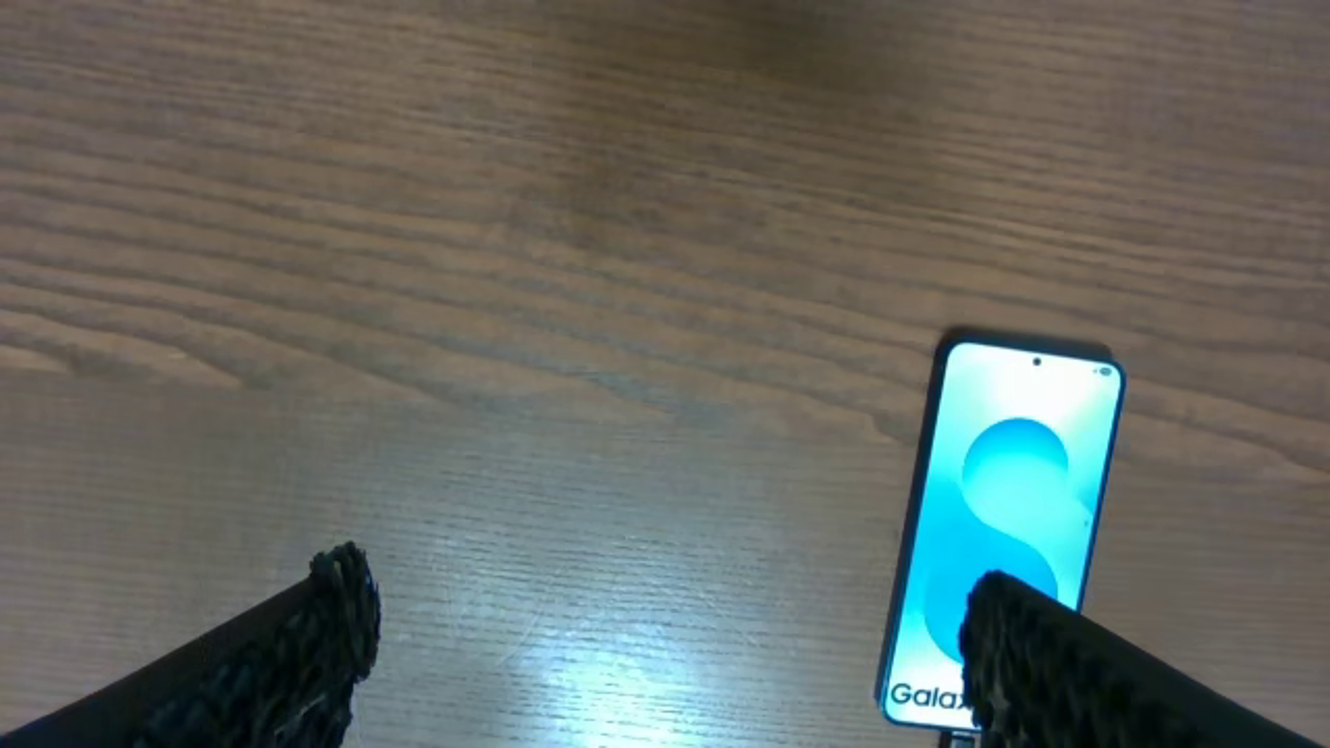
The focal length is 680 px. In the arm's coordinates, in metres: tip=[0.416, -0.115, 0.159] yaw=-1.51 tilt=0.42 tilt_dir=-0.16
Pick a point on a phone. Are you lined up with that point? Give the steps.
Phone: pixel (1023, 412)
Where the gripper would land: (625, 440)
Offset right in the picture: about 0.153 m
Offset up in the picture: about 0.013 m
Picture right, in the arm's axes = (cos(yaw), sin(yaw)) = (cos(-1.51), sin(-1.51)) = (0.061, -0.998)
Picture up, in the arm's axes = (-sin(yaw), cos(yaw)) = (0.998, 0.061)
Move = offset right * picture right + offset up * picture up = 0.153 * (0.061, -0.998) + 0.013 * (0.998, 0.061) = (0.022, -0.152) m
Goal = tip + move = (0.416, -0.115) + (0.022, -0.152) = (0.438, -0.267) m
Length of the move = sqrt(0.022^2 + (-0.152)^2) = 0.154 m
Lined up (within 0.02 m)? 0.154 >= 0.02, so no
